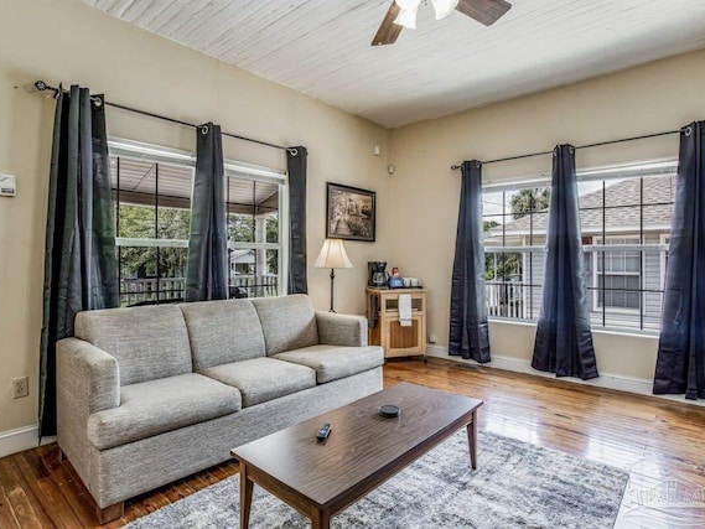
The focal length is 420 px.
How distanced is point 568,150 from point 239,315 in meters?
3.34

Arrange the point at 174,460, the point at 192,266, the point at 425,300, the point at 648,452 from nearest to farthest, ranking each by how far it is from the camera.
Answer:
the point at 174,460 → the point at 648,452 → the point at 192,266 → the point at 425,300

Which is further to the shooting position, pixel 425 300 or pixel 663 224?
pixel 425 300

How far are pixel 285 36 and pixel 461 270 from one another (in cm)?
288

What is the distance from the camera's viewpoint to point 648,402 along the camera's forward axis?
11.5 feet

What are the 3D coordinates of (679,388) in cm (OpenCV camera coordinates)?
(265, 100, 348)

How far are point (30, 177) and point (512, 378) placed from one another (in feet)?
13.9

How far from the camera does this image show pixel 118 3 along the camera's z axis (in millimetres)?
2733

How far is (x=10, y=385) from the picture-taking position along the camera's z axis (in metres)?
2.45

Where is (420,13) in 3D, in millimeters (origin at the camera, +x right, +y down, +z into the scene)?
(468, -1737, 2907)

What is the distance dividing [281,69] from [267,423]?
2966mm

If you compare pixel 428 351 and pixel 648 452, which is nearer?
pixel 648 452

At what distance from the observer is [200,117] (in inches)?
134

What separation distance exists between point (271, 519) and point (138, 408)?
81cm

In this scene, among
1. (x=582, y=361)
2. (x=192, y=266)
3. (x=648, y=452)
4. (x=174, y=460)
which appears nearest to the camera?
(x=174, y=460)

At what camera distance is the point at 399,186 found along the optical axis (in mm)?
5337

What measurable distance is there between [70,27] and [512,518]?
3795mm

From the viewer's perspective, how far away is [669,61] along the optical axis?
360cm

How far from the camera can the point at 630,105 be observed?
3.79m

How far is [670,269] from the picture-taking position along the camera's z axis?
346 cm

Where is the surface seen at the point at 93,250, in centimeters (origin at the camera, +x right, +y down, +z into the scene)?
(-170, -9, 268)

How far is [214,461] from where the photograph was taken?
7.37ft

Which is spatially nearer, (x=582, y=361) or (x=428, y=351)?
(x=582, y=361)
